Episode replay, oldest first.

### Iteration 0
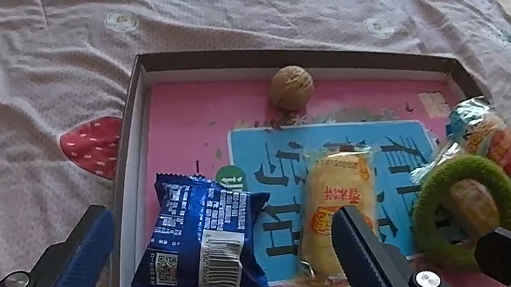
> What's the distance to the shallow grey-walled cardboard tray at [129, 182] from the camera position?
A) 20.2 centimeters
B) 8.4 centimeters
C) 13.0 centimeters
A
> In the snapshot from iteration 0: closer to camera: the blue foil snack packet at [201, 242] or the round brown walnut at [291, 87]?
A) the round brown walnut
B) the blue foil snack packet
B

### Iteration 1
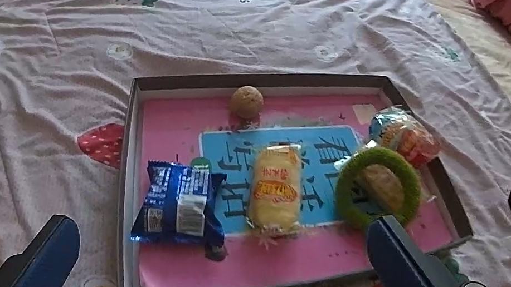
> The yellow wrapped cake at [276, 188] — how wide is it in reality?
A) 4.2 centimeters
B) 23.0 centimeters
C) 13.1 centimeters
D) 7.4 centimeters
A
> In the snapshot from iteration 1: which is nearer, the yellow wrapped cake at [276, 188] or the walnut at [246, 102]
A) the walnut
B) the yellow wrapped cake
B
